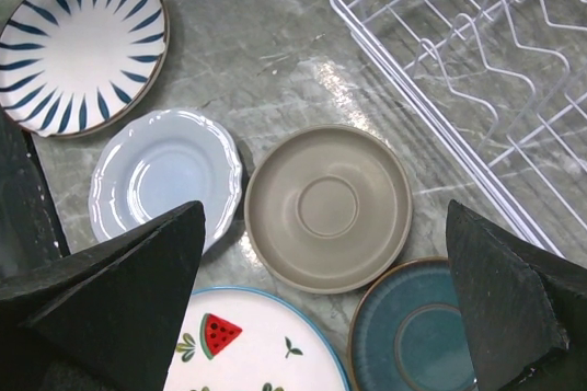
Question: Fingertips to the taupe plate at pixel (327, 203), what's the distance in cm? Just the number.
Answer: 22.7

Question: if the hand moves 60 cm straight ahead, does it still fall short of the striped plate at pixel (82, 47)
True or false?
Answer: False.

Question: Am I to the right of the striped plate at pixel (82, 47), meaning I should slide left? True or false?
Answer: True.

